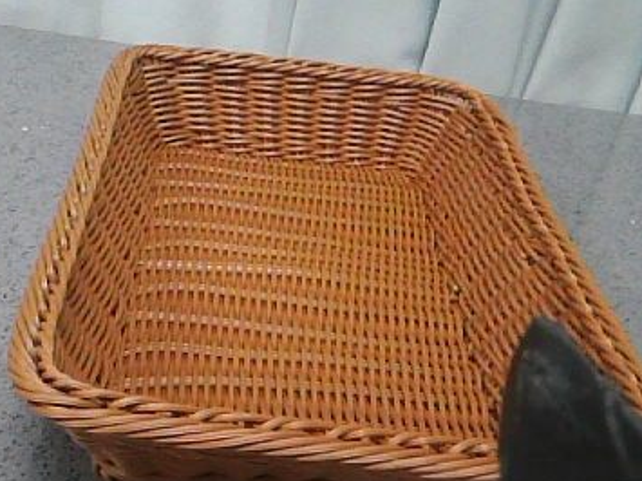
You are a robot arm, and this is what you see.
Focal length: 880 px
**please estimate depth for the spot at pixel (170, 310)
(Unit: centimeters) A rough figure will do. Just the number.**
43

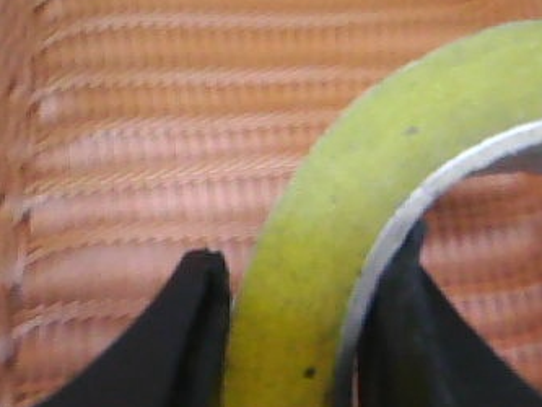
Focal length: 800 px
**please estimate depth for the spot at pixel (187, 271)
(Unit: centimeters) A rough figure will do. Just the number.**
12

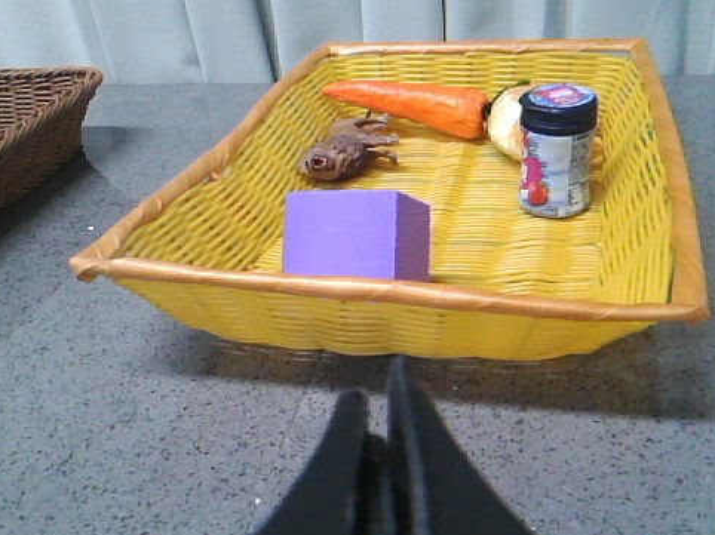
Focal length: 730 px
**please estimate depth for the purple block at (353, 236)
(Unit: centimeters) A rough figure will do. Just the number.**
35

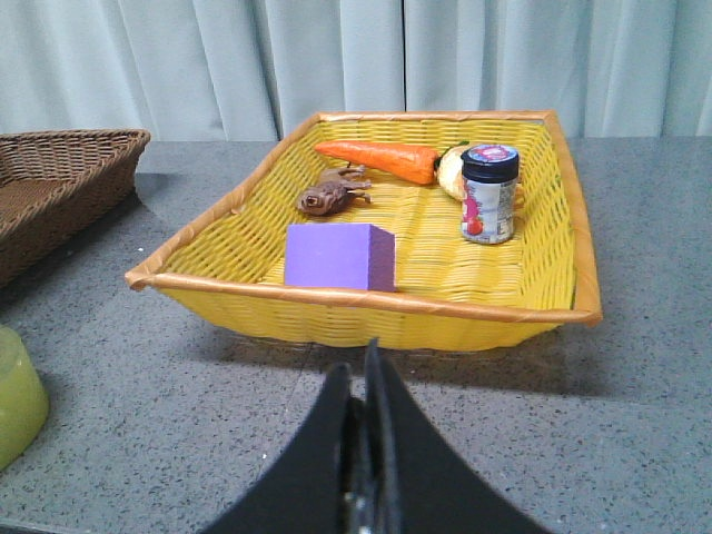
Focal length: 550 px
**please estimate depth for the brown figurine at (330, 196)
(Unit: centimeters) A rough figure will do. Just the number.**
55

